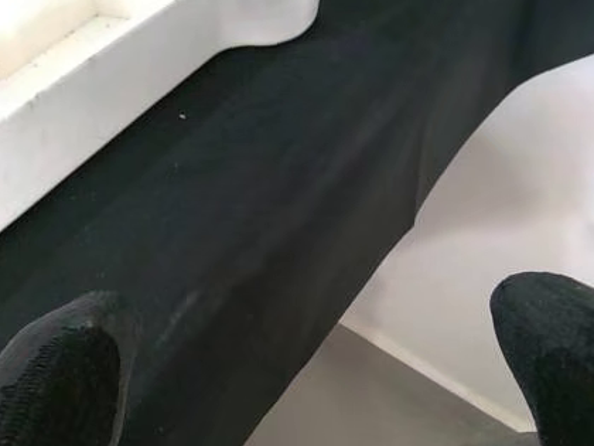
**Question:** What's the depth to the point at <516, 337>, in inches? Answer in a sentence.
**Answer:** In camera coordinates, the point at <516, 337> has a depth of 3.7 in.

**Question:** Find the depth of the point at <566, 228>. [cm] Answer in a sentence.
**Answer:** The estimated depth of the point at <566, 228> from the camera is 61.6 cm.

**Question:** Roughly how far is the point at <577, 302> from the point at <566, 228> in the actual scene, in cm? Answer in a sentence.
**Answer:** The straight-line distance between the point at <577, 302> and the point at <566, 228> is 58.5 cm.

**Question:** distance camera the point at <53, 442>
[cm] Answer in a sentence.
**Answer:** From where the picture was taken, the point at <53, 442> is about 6.6 cm away.

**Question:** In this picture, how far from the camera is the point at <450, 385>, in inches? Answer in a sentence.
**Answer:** The estimated depth of the point at <450, 385> from the camera is 35.6 in.

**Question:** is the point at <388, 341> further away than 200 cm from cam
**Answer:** no

